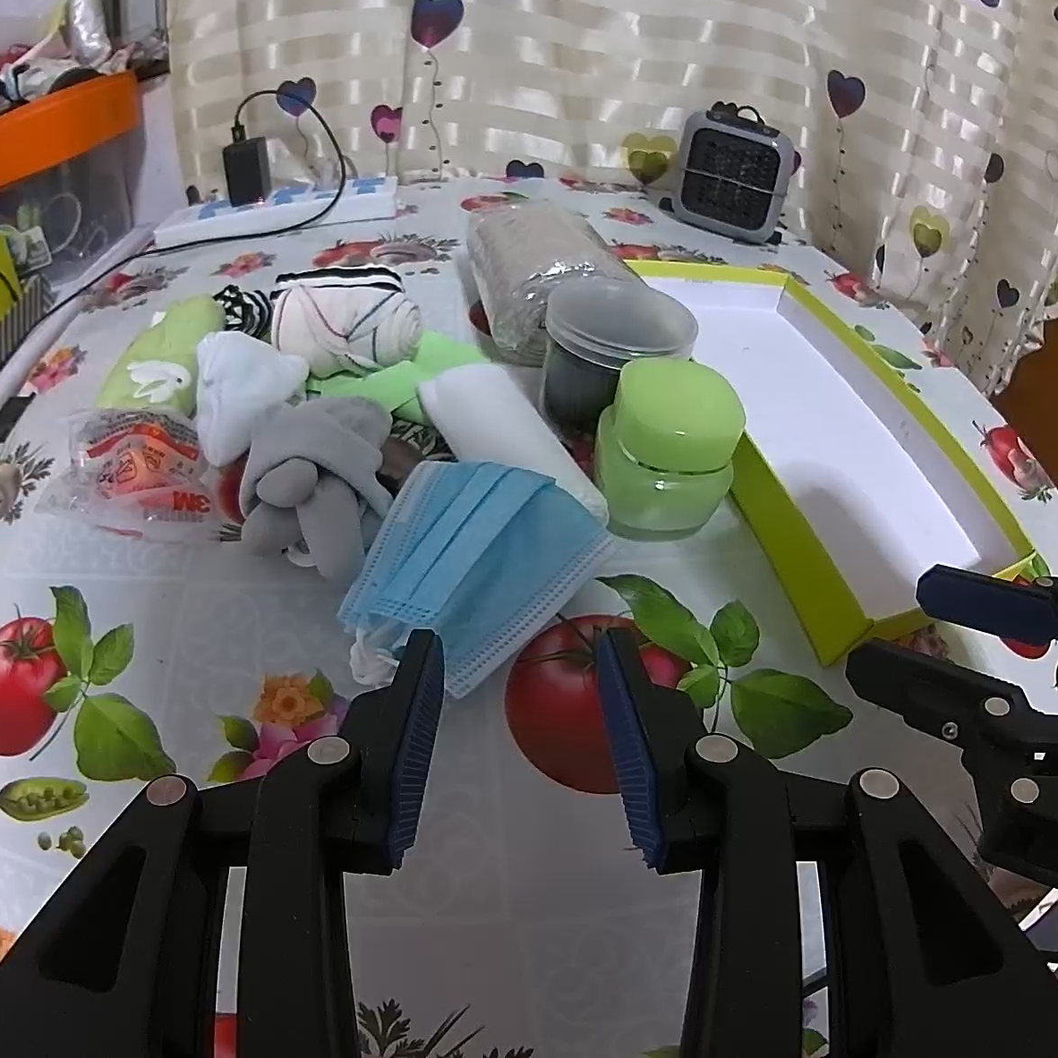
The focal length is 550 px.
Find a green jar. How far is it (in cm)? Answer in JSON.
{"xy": [674, 425], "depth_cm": 18.5}
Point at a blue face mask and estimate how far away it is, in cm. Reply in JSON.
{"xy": [480, 550], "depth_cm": 16.7}
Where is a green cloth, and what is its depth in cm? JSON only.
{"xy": [395, 385], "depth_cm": 25.8}
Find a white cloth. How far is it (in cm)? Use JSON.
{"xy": [246, 377], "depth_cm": 21.8}
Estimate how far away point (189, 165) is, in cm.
49.5
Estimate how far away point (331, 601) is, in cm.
19.7
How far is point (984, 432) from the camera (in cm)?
31.2
